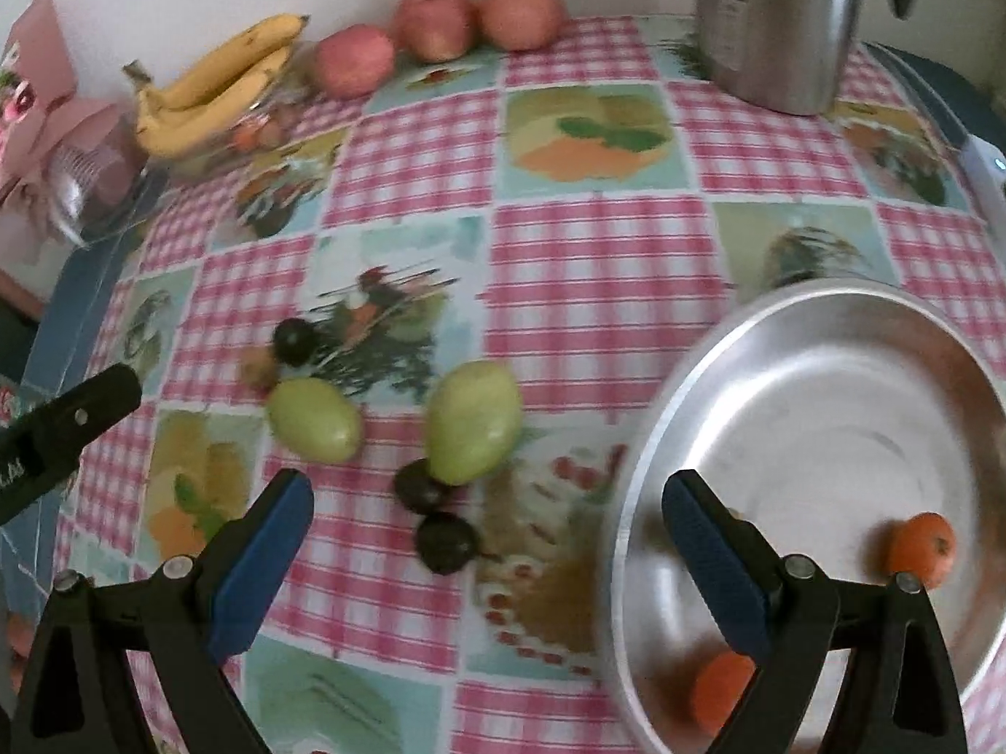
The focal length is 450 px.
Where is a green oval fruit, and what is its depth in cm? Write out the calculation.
Pixel: (476, 406)
Edges: (473, 361), (473, 478)
Size in the image = 478 - 361 = 117 px
Actual size ~ 4.8 cm
Depth = focal length * actual size / size in the image = 450 * 4.8 / 117 = 18.5 cm
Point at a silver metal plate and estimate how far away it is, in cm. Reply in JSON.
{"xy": [836, 412], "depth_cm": 16.2}
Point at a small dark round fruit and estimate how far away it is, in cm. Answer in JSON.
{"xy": [443, 540], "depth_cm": 17.0}
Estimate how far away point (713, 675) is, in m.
0.118
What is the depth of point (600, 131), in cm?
26.3
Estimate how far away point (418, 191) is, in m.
0.278
